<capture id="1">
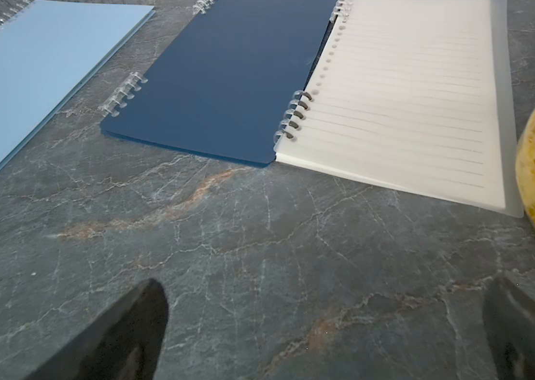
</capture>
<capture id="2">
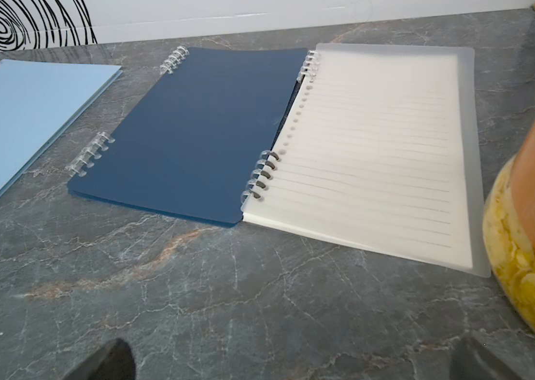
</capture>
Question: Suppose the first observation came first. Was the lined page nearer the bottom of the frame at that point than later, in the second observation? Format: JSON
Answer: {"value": "no"}

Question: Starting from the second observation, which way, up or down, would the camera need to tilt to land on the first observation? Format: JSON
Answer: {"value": "down"}

